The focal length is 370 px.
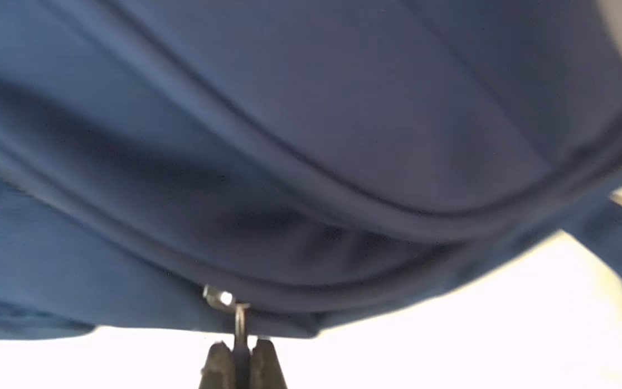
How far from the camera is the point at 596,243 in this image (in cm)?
19.2

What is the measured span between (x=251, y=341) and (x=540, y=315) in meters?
0.155

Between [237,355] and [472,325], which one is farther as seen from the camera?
[472,325]

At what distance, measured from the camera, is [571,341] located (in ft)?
0.707

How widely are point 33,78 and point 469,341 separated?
20.1 cm

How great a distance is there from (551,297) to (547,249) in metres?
0.026

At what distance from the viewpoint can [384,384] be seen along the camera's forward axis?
0.196 metres

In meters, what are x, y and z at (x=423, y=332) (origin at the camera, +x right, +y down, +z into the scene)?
(0.047, 0.057, 0.189)

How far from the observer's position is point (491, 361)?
0.679ft

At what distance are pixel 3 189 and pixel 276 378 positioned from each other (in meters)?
0.068

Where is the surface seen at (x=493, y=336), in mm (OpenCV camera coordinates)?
(80, 60, 200)

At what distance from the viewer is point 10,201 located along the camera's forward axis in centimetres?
6.5

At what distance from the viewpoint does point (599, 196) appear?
0.161 metres

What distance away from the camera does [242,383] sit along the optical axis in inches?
3.34

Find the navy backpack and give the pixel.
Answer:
[220,61]

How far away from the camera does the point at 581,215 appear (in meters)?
0.176
